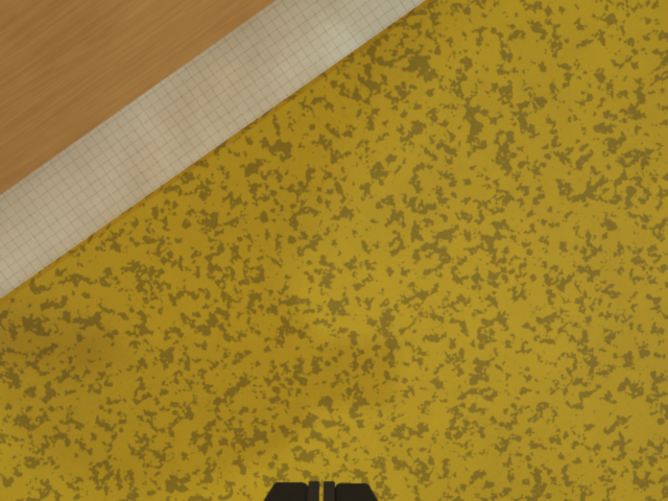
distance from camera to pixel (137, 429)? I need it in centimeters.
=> around 19.9 centimeters
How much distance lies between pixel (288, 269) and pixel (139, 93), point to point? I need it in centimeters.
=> around 88.9 centimeters
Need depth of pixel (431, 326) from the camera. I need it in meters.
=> around 0.198 meters
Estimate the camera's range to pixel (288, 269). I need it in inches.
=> around 7.7 inches
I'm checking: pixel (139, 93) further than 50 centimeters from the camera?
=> yes
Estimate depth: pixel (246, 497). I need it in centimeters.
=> around 20.1 centimeters
